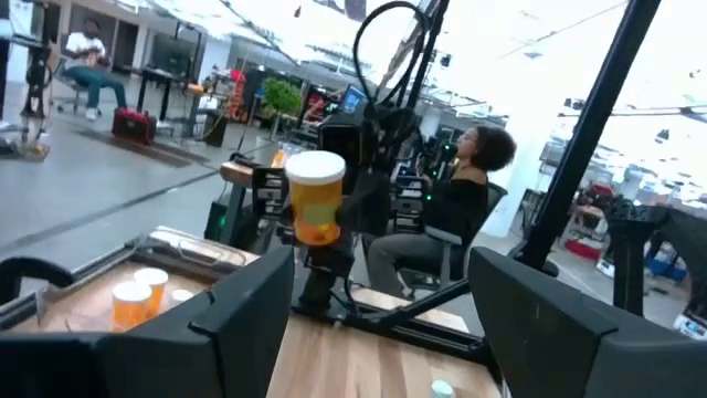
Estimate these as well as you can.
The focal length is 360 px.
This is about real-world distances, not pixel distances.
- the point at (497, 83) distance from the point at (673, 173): 2.30 m
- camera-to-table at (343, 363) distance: 0.59 m
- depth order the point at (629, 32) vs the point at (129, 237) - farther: The point at (129, 237)
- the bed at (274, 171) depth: No bed in view
